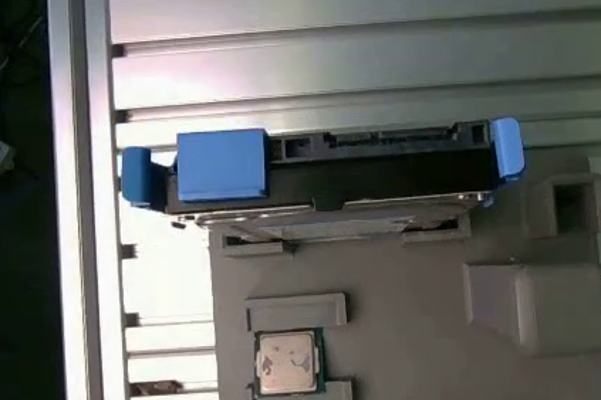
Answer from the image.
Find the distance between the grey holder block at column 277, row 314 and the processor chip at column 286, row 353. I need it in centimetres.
It's about 2 cm.

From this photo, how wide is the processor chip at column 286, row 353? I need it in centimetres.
Close to 3 cm.

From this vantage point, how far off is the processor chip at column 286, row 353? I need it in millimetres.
It's about 303 mm away.

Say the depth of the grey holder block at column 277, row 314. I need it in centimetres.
Around 30 cm.

